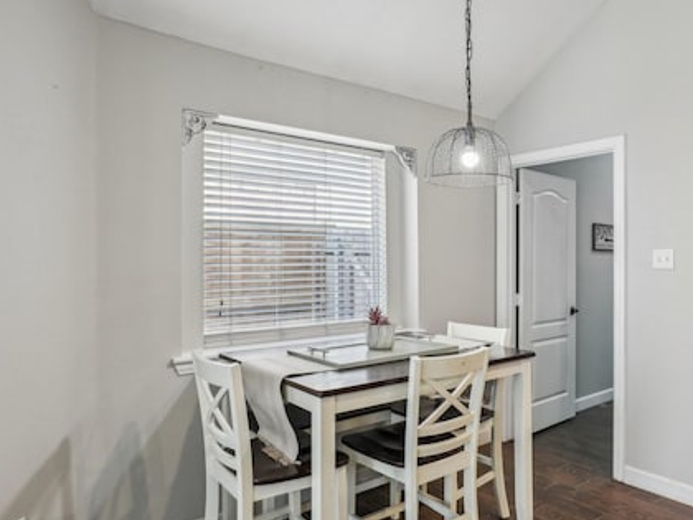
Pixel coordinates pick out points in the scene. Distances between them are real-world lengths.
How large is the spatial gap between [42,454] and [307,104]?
211cm

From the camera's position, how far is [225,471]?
2.15 metres

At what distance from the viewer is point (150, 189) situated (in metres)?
2.53

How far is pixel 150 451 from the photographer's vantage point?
2.55m

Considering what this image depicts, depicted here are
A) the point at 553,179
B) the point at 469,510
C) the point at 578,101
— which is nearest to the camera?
the point at 469,510

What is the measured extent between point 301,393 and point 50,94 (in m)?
1.51

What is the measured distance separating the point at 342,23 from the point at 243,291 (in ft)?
5.13

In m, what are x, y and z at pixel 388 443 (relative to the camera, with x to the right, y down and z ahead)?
(0.19, 0.81, 2.35)

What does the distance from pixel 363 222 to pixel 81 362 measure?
1.82 metres

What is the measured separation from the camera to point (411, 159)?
11.6 feet

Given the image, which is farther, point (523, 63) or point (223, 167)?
point (523, 63)

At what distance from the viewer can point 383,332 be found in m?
2.74

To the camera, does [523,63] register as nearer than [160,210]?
No

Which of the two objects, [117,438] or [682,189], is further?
[682,189]

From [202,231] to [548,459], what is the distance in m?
2.77

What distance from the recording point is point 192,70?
264 centimetres

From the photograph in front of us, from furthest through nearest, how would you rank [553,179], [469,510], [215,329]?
[553,179]
[215,329]
[469,510]

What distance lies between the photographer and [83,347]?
2303 millimetres

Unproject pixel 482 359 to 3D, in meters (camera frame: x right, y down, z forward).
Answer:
(0.58, 0.42, 2.20)

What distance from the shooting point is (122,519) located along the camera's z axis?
247 centimetres

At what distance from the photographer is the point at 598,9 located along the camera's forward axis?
331 centimetres

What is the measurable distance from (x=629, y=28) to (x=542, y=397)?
272 centimetres

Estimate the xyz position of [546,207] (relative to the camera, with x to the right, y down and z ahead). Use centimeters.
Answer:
(164, -43, 416)
